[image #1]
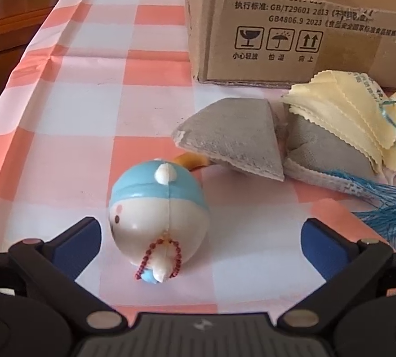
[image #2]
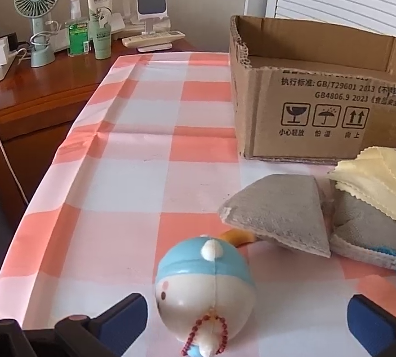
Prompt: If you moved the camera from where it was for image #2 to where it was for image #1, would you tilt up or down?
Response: down

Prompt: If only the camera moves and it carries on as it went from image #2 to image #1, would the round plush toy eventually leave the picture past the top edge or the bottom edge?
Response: the top edge

